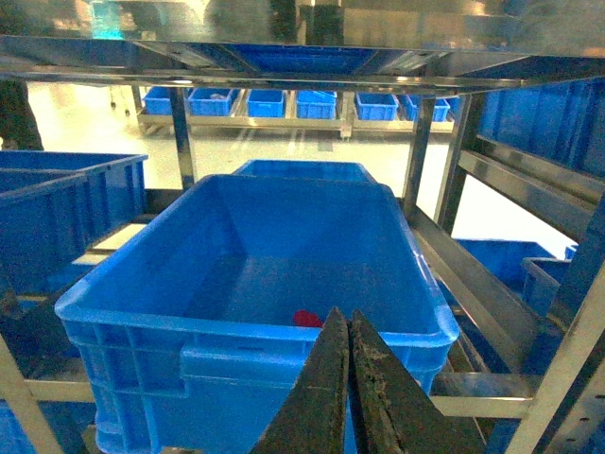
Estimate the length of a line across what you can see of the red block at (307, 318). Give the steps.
True size ≈ 3.8 cm
Endpoints: (293, 317), (319, 319)
Size in the image = √((319 - 293)² + (319 - 317)²) = 26 px
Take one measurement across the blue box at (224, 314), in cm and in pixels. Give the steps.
True size ≈ 34.6 cm
Endpoints: (83, 361), (420, 251)
Size in the image = √((420 - 83)² + (361 - 251)²) = 354 px
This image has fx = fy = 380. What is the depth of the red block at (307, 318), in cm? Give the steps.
Depth = focal length · true size / size in the image = 380 · 3.8 / 26 = 55.5 cm
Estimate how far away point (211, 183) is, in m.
0.670
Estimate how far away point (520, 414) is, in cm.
44.9
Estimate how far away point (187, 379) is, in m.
0.302
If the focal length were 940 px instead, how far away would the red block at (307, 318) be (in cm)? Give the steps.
Depth = focal length · true size / size in the image = 940 · 3.8 / 26 = 137.4 cm
